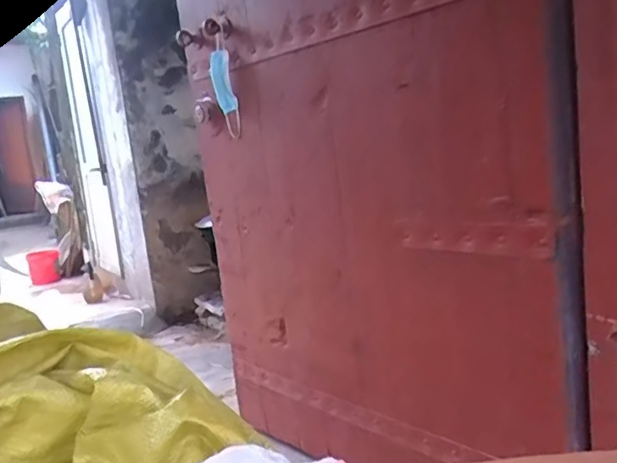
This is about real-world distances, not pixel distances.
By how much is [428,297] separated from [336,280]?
0.882 ft

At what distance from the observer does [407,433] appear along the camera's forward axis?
1245 millimetres

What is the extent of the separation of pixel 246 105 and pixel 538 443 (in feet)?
3.21

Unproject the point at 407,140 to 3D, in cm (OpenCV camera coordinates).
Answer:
(19.0, -17.6, 109.7)

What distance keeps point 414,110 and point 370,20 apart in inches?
7.26

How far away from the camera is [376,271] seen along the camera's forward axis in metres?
1.18

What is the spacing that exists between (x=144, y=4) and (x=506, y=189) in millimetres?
2050

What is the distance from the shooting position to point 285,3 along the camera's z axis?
122.4cm

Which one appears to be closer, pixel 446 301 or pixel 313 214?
pixel 446 301

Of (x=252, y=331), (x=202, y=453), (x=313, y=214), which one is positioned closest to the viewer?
(x=202, y=453)

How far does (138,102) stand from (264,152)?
4.702 feet

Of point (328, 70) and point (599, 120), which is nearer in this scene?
point (599, 120)

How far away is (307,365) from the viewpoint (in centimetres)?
149.0

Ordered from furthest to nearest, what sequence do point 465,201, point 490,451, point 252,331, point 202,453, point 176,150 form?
point 176,150, point 252,331, point 490,451, point 465,201, point 202,453

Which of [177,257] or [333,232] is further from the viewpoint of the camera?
[177,257]

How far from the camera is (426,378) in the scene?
115.2cm

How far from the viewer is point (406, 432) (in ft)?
4.09

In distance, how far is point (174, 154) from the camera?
2.64 metres

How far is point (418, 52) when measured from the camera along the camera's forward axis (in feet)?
3.26

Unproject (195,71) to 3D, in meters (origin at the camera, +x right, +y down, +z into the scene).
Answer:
(-0.306, -0.433, 1.543)

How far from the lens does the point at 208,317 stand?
2764 mm

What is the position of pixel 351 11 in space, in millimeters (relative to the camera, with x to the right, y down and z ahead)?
(82, -420, 1087)

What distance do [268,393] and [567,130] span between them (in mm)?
1197
